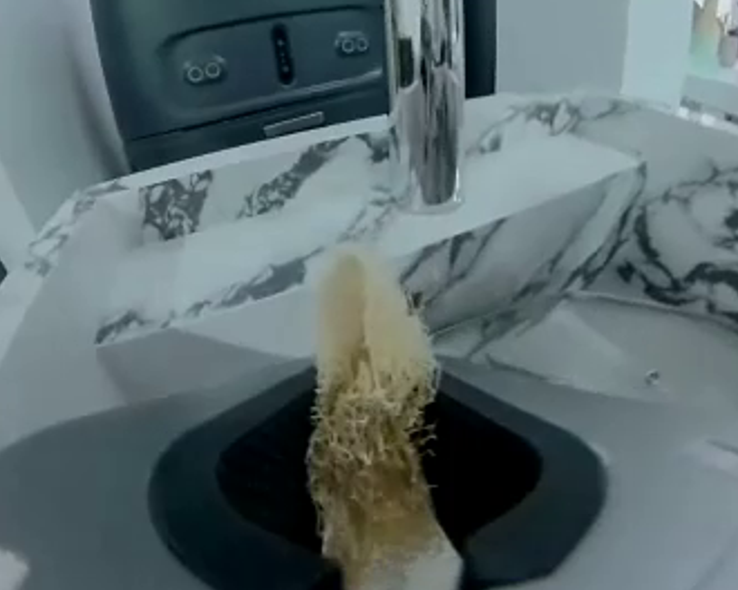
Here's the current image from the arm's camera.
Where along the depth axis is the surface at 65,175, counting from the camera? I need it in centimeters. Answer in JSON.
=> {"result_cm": 41.9}
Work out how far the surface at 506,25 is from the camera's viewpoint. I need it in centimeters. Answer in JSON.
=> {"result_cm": 39.0}
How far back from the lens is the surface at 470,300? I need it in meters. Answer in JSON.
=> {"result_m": 0.216}
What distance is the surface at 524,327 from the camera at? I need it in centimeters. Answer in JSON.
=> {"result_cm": 27.3}
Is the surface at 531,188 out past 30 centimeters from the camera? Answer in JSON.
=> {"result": false}
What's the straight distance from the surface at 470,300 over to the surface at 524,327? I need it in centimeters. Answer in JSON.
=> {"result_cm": 8.9}
